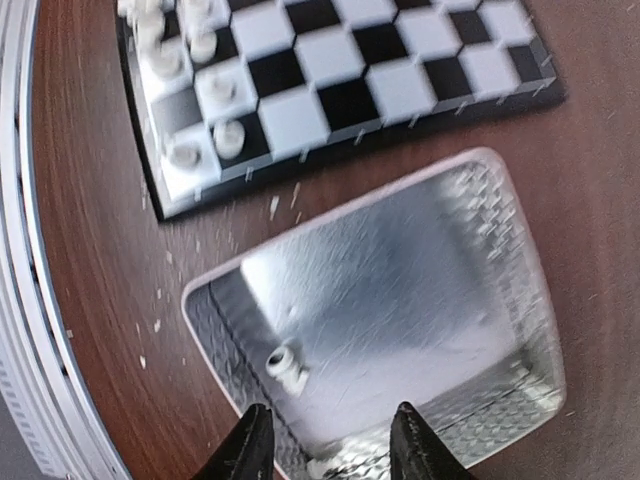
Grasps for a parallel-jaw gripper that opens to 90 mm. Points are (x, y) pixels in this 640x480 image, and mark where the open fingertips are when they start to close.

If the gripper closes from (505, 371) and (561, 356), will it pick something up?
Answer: Yes

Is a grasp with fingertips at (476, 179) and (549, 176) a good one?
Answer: No

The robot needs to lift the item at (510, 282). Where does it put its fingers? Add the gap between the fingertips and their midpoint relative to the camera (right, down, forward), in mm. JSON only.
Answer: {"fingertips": [[508, 359], [547, 303]], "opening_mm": 45, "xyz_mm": [131, 60, 186]}

